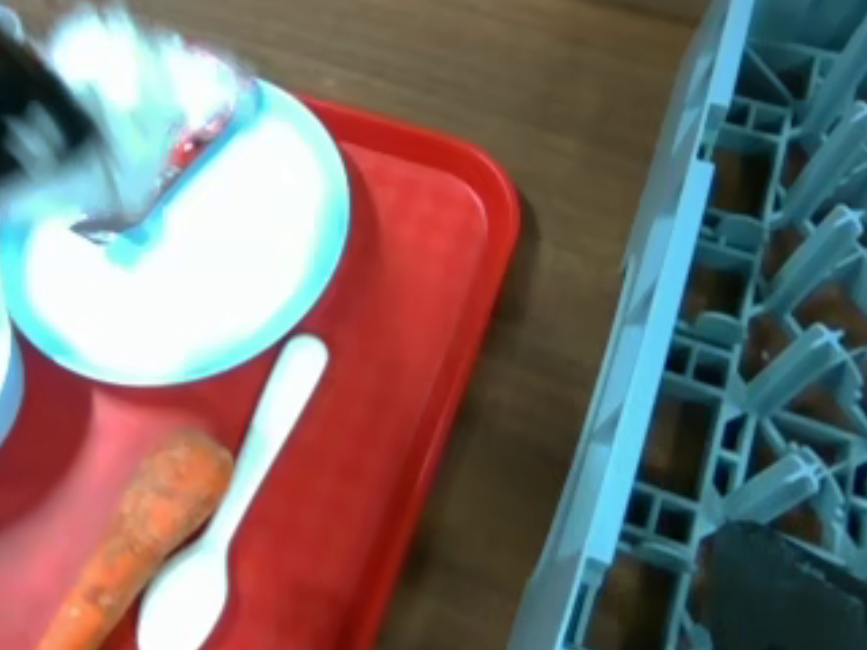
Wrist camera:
Would you agree or disagree with calling it a mistake to say the carrot is right of the gripper from the camera's view?
agree

Pushing the carrot from its left side in the image, would it travel toward the edge or the middle of the photo?
the middle

